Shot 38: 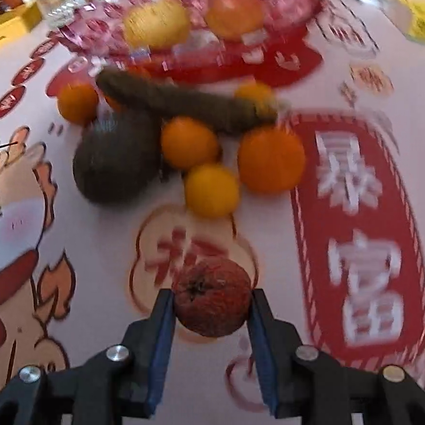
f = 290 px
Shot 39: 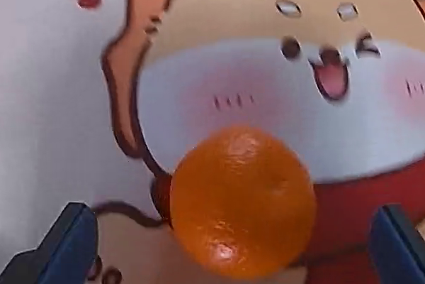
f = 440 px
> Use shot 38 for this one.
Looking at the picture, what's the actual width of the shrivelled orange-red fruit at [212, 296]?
30 mm
